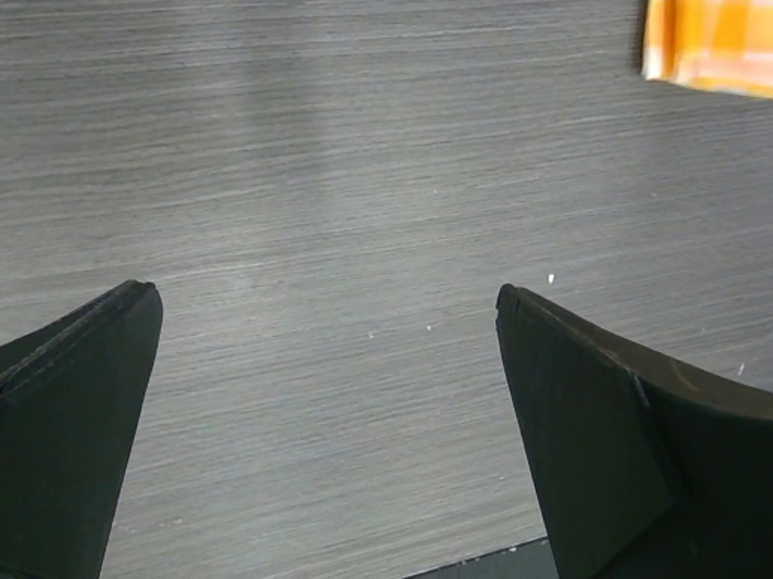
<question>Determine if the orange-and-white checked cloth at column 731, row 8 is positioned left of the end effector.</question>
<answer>no</answer>
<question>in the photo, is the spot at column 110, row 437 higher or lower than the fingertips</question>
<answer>lower</answer>
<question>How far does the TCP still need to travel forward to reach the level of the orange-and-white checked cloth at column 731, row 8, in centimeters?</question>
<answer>21.3 centimeters</answer>
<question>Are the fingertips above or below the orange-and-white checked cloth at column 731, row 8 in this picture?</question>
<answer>below</answer>
